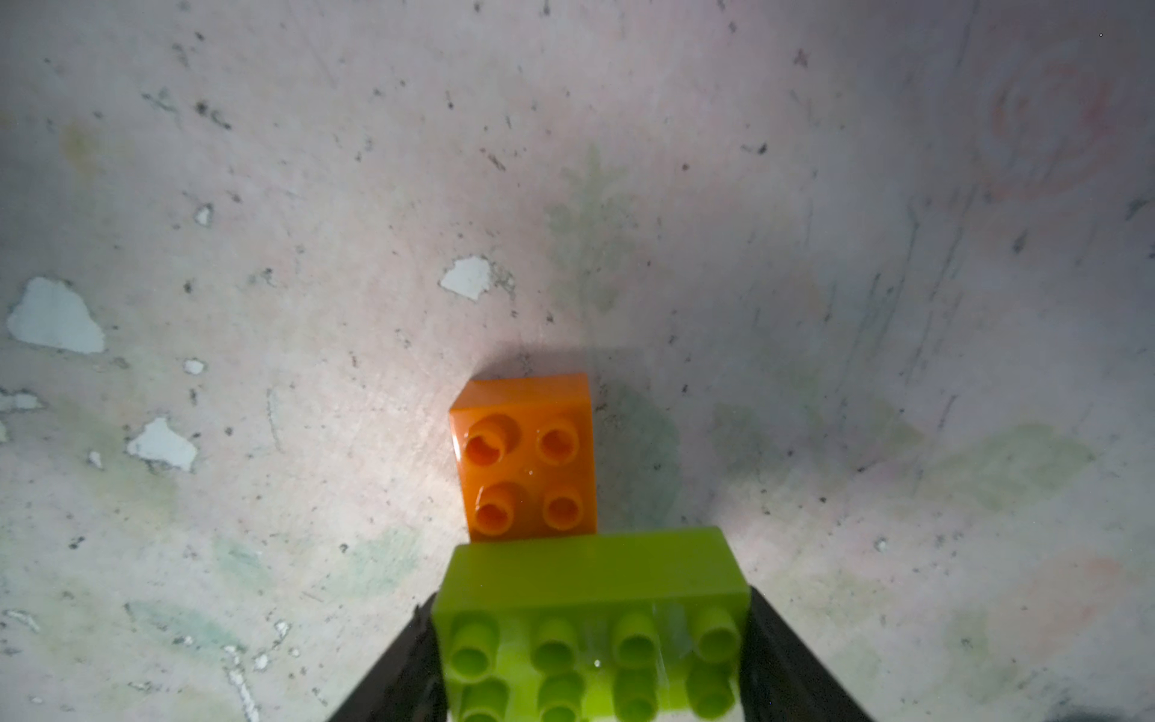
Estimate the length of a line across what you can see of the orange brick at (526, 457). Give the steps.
True span ≈ 2.8 cm
Opposite edges: (457, 462), (593, 453)
Apparent span = √((593 − 457)² + (462 − 453)²) = 136 px
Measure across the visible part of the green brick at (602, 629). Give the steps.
True span ≈ 5.6 cm
Opposite edges: (438, 639), (745, 621)
Apparent span = √((745 − 438)² + (639 − 621)²) = 308 px
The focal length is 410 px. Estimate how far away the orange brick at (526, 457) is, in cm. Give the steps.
Depth = focal length × true span / apparent span = 410 × 2.8 / 136 = 8.4 cm
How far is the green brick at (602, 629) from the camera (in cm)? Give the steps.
Depth = focal length × true span / apparent span = 410 × 5.6 / 308 = 7.5 cm
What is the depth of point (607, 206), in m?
0.088
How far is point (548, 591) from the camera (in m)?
0.074
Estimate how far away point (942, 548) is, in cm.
12.1
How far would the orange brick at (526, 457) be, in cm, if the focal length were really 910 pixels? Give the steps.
Depth = focal length × true span / apparent span = 910 × 2.8 / 136 = 18.7 cm
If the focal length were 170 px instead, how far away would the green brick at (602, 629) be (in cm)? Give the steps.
Depth = focal length × true span / apparent span = 170 × 5.6 / 308 = 3.1 cm
